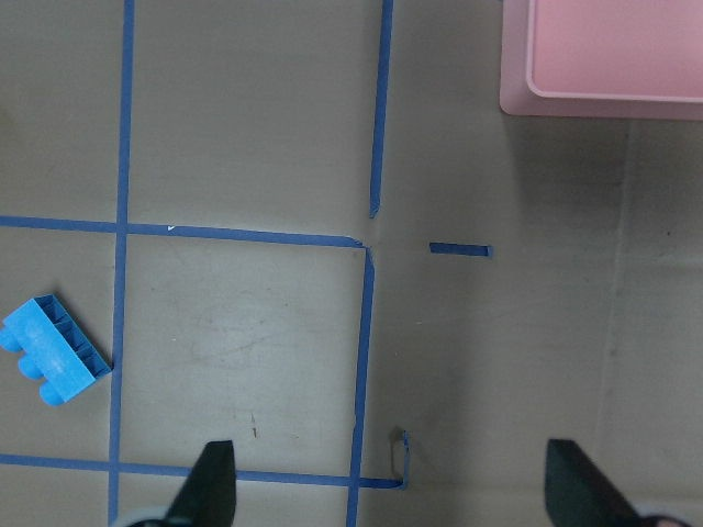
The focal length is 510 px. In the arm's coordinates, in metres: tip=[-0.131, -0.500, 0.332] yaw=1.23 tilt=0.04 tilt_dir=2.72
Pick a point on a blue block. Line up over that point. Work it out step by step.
Blue block: pixel (40, 328)
Spot straight below the gripper: (366, 300)
Error right in the picture ≈ -0.307 m
Error up in the picture ≈ -0.020 m
Picture right, in the arm's axes = (cos(yaw), sin(yaw)) = (cos(1.23), sin(1.23)) = (0.334, 0.942)
Picture up, in the arm's axes = (-sin(yaw), cos(yaw)) = (-0.942, 0.334)
Move = error right × picture right + error up × picture up = -0.307 × (0.334, 0.942) + (-0.020) × (-0.942, 0.334) = (-0.084, -0.296) m
Target = tip + move = (-0.131, -0.500) + (-0.084, -0.296) = (-0.215, -0.796) m
Length of the move = √((-0.084)² + (-0.296)²) = 0.308 m
Lined up before the move (within 0.02 m)? 0.308 ≥ 0.02, so no
